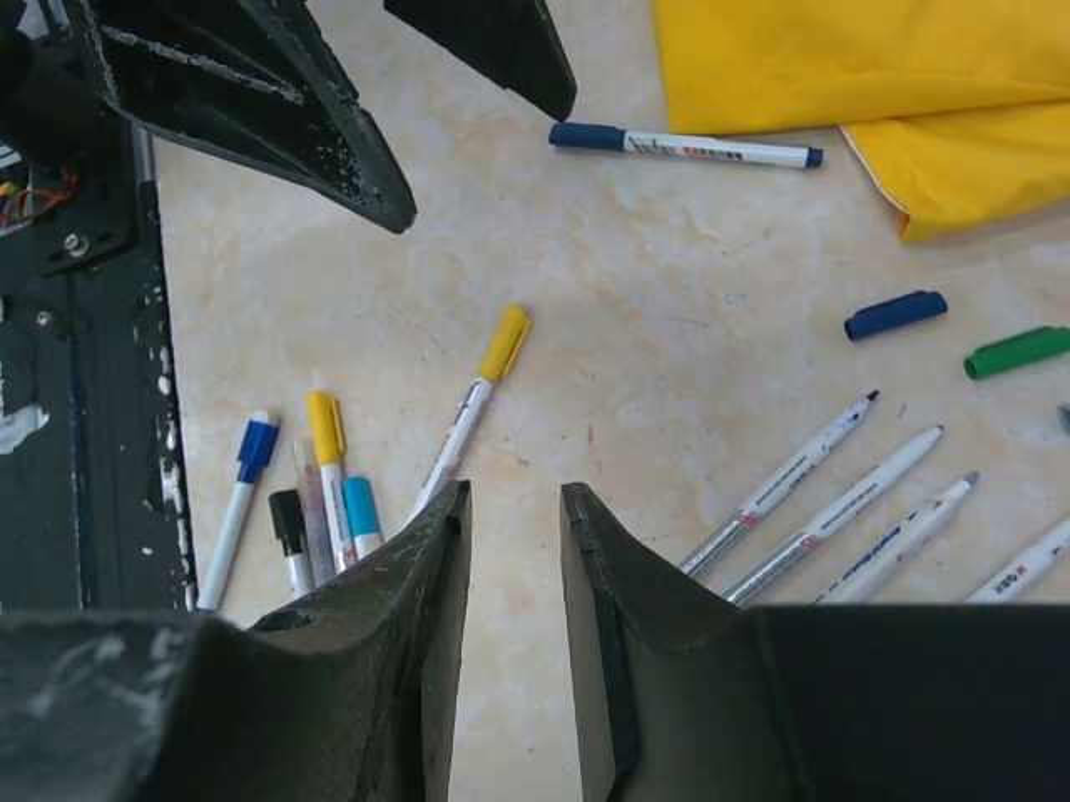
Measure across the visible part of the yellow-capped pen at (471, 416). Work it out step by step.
Actual span ~ 10.2 cm
Edge pixels: (435, 493), (522, 309)
Apparent span = sqrt((522 - 435)**2 + (493 - 309)**2) = 204 px
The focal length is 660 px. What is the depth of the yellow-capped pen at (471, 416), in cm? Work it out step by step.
Distance from the camera = focal length * actual span / apparent span = 660 * 10.2 / 204 = 33.0 cm
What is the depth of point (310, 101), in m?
0.15
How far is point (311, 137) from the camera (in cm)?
15.8
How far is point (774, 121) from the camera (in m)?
0.33
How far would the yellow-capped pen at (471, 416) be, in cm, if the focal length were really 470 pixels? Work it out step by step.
Distance from the camera = focal length * actual span / apparent span = 470 * 10.2 / 204 = 23.5 cm
